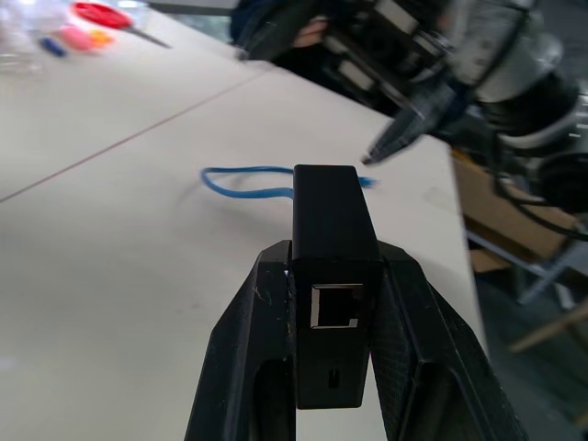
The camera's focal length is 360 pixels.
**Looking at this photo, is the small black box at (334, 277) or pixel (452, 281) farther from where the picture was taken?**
Pixel (452, 281) is farther.

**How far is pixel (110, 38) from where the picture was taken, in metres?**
It's about 0.502 metres away.

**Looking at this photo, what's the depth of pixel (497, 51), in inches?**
About 8.8 inches from the camera.

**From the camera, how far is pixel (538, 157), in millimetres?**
I'd say 275 millimetres.

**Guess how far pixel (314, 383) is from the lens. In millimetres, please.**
I'd say 87 millimetres.

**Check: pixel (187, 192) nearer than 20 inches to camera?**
yes

